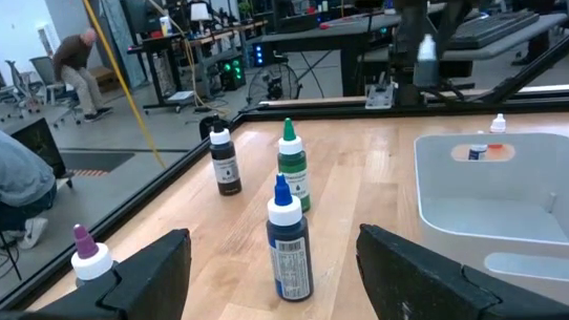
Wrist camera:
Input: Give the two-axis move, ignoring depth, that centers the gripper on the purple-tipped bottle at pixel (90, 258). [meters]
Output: 0.123 m to the left and 0.090 m down
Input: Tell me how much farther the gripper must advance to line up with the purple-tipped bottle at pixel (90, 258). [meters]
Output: 0.120 m
